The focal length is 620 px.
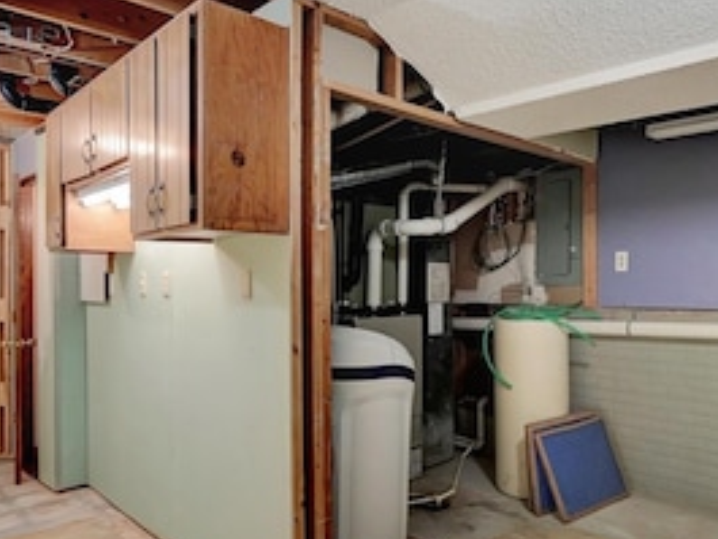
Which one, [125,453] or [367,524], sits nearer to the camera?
[367,524]

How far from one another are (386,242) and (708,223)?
1966 mm

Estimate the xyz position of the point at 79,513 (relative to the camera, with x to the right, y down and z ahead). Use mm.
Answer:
(-1451, 1342, 3677)

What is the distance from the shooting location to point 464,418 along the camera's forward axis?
4405mm

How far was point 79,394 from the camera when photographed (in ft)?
13.5

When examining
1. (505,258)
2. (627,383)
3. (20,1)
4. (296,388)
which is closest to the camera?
(296,388)

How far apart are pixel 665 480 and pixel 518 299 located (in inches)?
57.3

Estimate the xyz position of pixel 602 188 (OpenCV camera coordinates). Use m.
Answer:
(1.51, -0.49, 3.54)

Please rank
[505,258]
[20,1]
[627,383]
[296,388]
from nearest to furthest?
[296,388] < [20,1] < [627,383] < [505,258]

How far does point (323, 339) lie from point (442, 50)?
3.93 ft

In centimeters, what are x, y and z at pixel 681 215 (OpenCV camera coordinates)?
(182, -30, 317)

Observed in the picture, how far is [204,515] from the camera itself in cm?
278

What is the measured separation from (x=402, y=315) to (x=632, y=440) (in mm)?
1587

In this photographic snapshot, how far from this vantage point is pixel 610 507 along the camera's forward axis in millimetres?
3120

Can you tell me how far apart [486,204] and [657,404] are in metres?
1.60

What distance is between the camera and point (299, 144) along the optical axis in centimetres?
226

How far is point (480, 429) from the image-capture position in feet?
13.9

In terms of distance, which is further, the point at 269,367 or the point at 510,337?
the point at 510,337

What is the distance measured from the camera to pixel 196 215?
205 cm

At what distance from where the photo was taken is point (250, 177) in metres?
2.14

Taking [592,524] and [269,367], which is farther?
[592,524]

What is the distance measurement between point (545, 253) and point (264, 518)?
2.40 metres

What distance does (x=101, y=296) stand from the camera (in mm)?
3813
